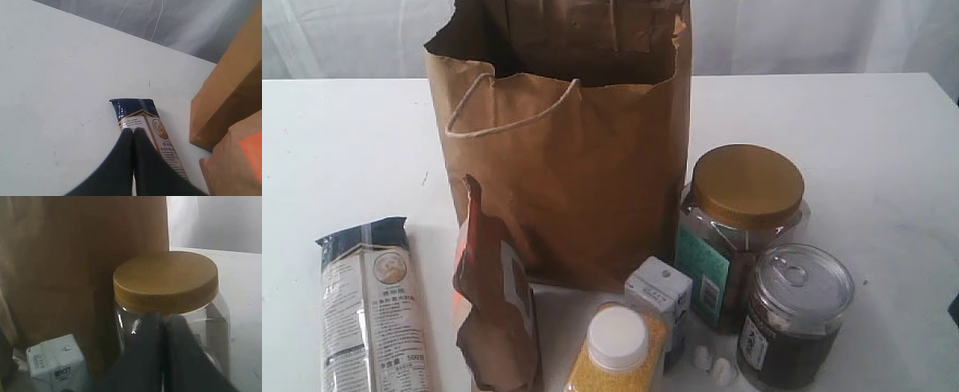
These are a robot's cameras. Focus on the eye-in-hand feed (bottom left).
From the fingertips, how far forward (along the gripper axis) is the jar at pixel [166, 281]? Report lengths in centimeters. That'd be 16.7cm.
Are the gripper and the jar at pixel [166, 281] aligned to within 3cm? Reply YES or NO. NO.
